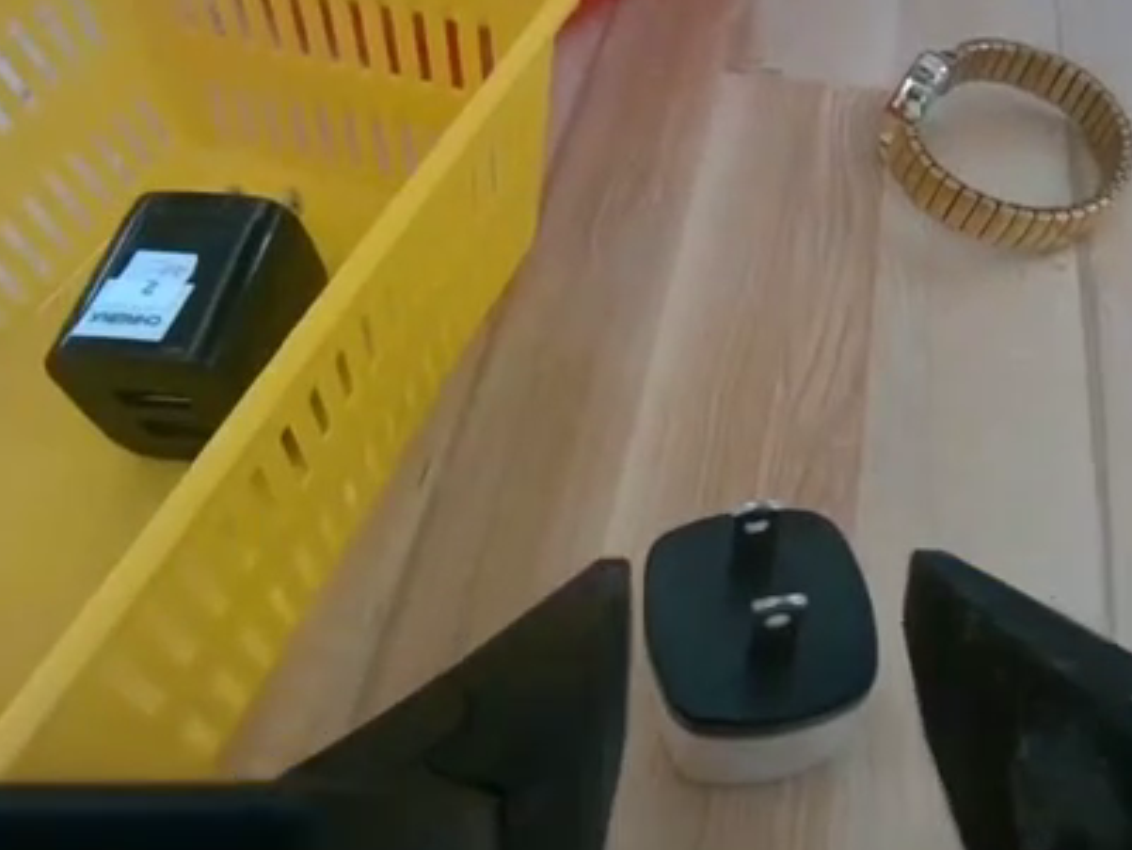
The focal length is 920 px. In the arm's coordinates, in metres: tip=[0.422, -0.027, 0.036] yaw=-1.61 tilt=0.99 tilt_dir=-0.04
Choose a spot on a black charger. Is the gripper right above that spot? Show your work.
Black charger: at (210, 278)
Going straight down, the gripper lands at: (779, 597)
Error right in the image ≈ -0.090 m
Error up in the image ≈ 0.062 m
Image right, in the arm's axes = (cos(yaw), sin(yaw)) = (cos(-1.61), sin(-1.61)) = (-0.039, -0.999)
Image up, in the arm's axes = (-sin(yaw), cos(yaw)) = (0.999, -0.039)
Move = error right × image right + error up × image up = -0.090 × (-0.039, -0.999) + 0.062 × (0.999, -0.039) = (0.065, 0.087) m
New position = tip + move = (0.422, -0.027) + (0.065, 0.087) = (0.487, 0.060) m
Length of the move = √(0.065² + 0.087²) = 0.109 m
Lined up (within 0.02 m)? 0.109 ≥ 0.02, so no
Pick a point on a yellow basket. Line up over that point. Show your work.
Yellow basket: at (57, 585)
Going straight down, the gripper lands at: (779, 597)
Error right in the image ≈ -0.120 m
Error up in the image ≈ 0.022 m
Image right, in the arm's axes = (cos(yaw), sin(yaw)) = (cos(-1.61), sin(-1.61)) = (-0.039, -0.999)
Image up, in the arm's axes = (-sin(yaw), cos(yaw)) = (0.999, -0.039)
Move = error right × image right + error up × image up = -0.120 × (-0.039, -0.999) + 0.022 × (0.999, -0.039) = (0.027, 0.119) m
New position = tip + move = (0.422, -0.027) + (0.027, 0.119) = (0.449, 0.092) m
Length of the move = √(0.027² + 0.119²) = 0.122 m
Lined up already (within 0.02 m)? 0.122 ≥ 0.02, so no
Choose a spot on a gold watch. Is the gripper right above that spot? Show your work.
Gold watch: at (1037, 230)
Going straight down, the gripper lands at: (779, 597)
Error right in the image ≈ 0.064 m
Error up in the image ≈ 0.104 m
Image right, in the arm's axes = (cos(yaw), sin(yaw)) = (cos(-1.61), sin(-1.61)) = (-0.039, -0.999)
Image up, in the arm's axes = (-sin(yaw), cos(yaw)) = (0.999, -0.039)
Move = error right × image right + error up × image up = 0.064 × (-0.039, -0.999) + 0.104 × (0.999, -0.039) = (0.101, -0.068) m
New position = tip + move = (0.422, -0.027) + (0.101, -0.068) = (0.523, -0.095) m
Length of the move = √(0.101² + (-0.068)²) = 0.122 m
Lined up (within 0.02 m)? 0.122 ≥ 0.02, so no
